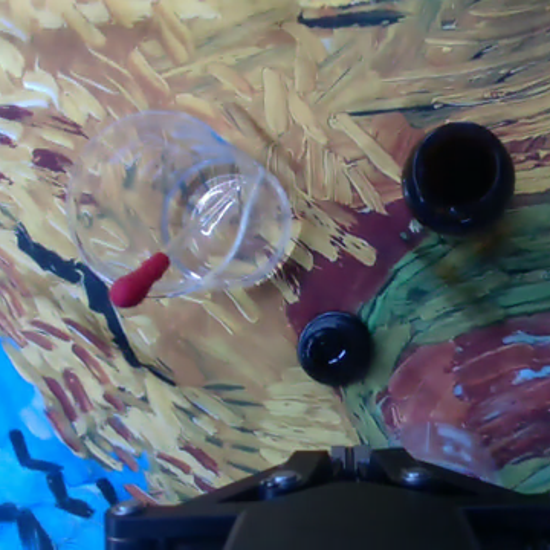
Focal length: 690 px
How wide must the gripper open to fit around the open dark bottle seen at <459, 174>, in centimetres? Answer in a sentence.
The physical width of the open dark bottle seen at <459, 174> comes out to 4.9cm.
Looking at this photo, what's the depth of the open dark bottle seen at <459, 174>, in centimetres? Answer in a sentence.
Along the camera's viewing axis, the open dark bottle seen at <459, 174> is 30.7cm out.
